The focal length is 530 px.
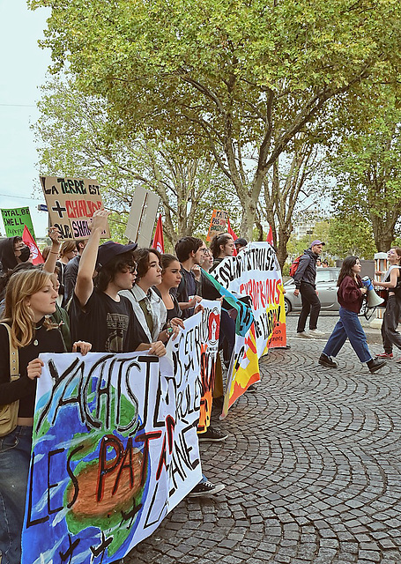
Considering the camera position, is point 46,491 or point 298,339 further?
point 298,339

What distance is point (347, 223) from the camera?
84.1ft

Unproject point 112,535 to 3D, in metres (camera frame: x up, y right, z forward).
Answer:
(-1.27, -0.44, 2.66)

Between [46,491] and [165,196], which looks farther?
[165,196]

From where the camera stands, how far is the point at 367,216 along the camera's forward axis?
25.2 metres

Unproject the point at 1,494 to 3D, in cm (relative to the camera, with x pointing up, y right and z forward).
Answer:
(-95, -89, 235)

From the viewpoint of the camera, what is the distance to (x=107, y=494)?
8.69 ft

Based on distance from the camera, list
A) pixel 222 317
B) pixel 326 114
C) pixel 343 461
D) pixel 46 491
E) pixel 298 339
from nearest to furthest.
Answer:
pixel 46 491 → pixel 343 461 → pixel 222 317 → pixel 298 339 → pixel 326 114

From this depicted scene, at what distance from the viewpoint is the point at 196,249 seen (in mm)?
5129

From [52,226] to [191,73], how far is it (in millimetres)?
9441

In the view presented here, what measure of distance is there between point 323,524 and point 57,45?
15017 mm

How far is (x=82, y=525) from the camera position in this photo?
2496 millimetres

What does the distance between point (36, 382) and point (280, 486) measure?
2.23 m

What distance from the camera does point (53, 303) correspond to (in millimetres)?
2629

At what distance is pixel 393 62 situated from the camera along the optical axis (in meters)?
12.6

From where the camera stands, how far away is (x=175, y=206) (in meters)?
25.7

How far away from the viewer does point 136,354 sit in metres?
2.92

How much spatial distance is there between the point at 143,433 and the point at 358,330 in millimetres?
5261

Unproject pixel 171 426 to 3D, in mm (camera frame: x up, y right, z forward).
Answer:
(-887, -178, 3236)

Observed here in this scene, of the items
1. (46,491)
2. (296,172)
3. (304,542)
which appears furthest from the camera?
(296,172)

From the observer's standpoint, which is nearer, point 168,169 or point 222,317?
point 222,317

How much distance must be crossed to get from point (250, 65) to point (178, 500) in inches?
422

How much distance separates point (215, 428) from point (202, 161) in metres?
19.9
